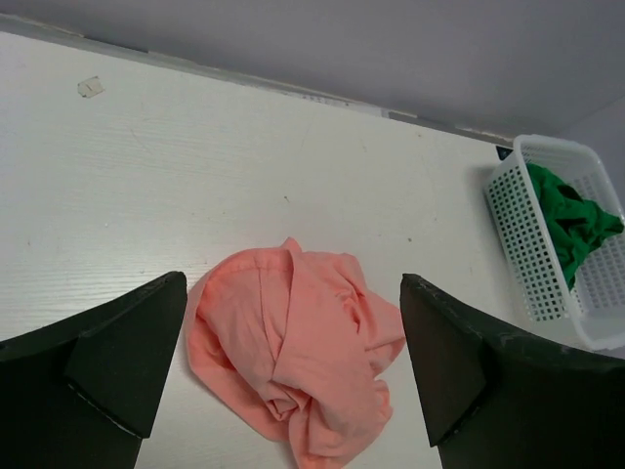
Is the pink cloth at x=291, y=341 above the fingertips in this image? no
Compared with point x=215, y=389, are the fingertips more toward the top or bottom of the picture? top
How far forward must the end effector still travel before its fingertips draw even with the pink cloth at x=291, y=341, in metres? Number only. 0.07
